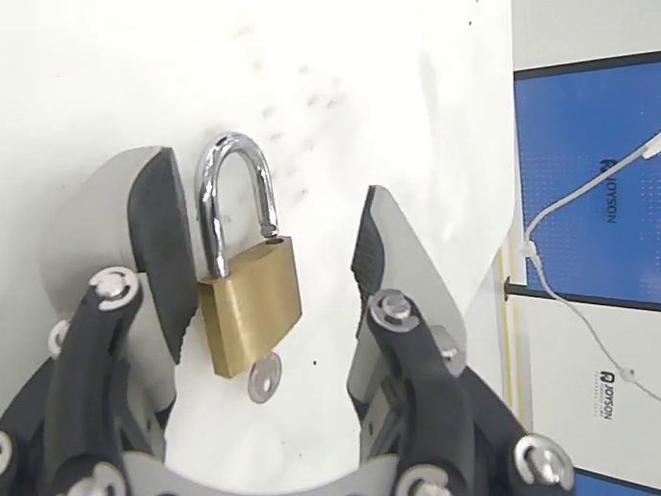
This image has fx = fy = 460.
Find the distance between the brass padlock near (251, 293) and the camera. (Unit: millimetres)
~147 millimetres
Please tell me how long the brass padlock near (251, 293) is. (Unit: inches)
~3 inches
